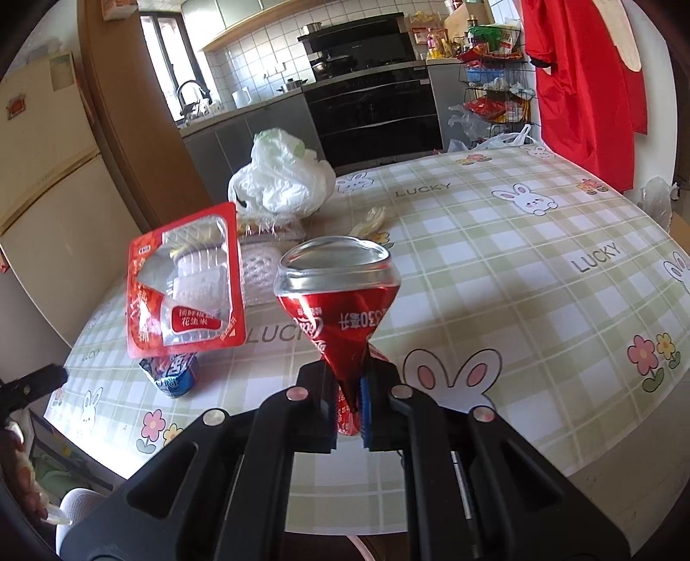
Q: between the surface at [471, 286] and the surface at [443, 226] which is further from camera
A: the surface at [443, 226]
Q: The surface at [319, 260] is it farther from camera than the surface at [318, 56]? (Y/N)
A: N
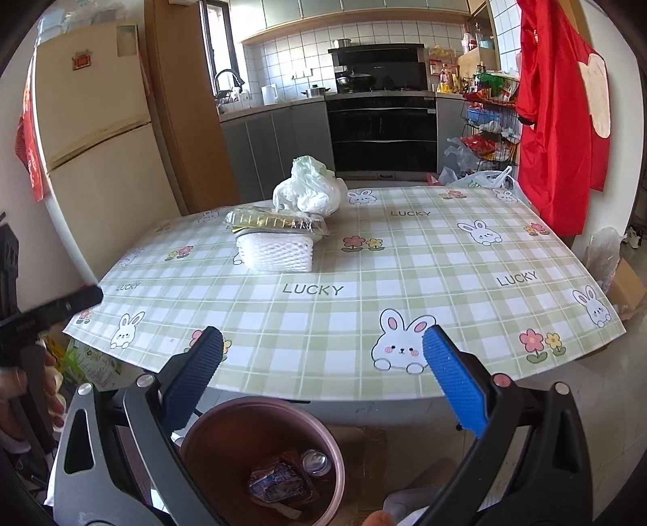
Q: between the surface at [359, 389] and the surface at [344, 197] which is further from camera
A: the surface at [344, 197]
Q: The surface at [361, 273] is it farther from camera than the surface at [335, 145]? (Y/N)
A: N
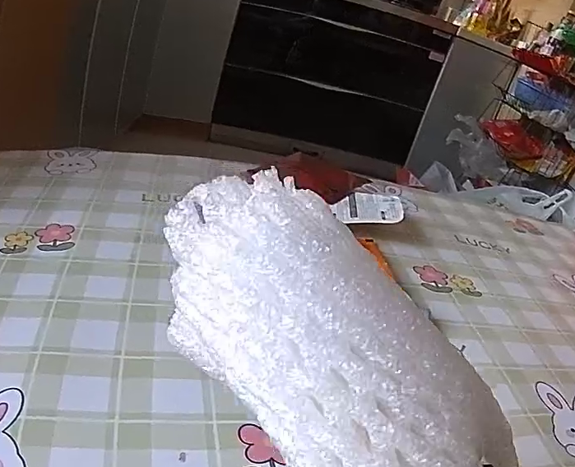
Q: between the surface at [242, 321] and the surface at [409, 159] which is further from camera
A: the surface at [409, 159]
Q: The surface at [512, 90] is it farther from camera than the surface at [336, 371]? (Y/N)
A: Y
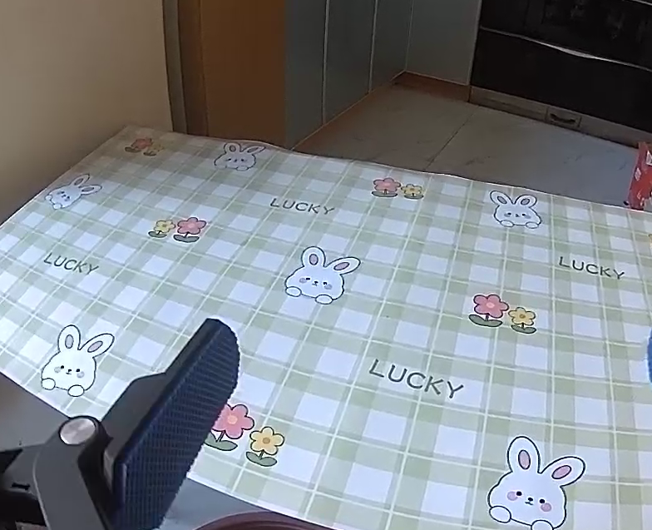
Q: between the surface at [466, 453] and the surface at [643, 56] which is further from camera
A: the surface at [643, 56]
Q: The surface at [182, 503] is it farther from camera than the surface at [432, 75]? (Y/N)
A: N
